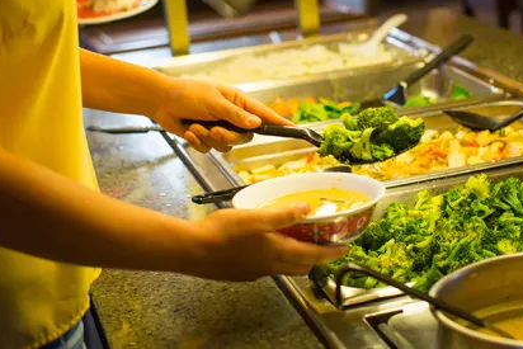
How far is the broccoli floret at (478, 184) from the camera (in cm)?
158.5
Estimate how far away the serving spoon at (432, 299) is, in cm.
114.6
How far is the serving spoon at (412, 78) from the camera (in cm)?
237.5
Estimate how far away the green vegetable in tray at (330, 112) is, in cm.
232.2
